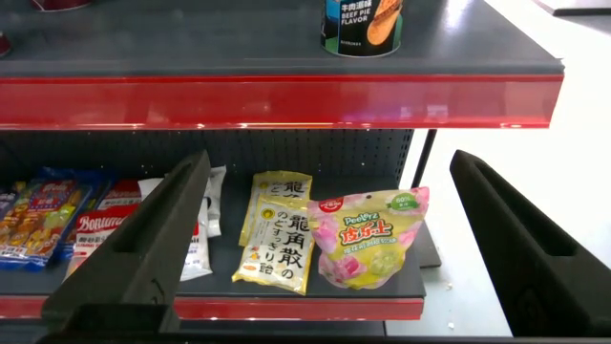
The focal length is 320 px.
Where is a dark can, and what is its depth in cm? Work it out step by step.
Pixel: (363, 27)
Opposite edges: (321, 28), (401, 28)
Size in the image = 401 - 321 = 80 px
True size ≈ 6.1 cm
Distance = focal length · true size / size in the image = 320 · 6.1 / 80 = 24.4 cm
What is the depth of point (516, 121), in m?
0.245
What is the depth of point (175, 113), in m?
0.244
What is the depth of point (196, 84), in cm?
23.6
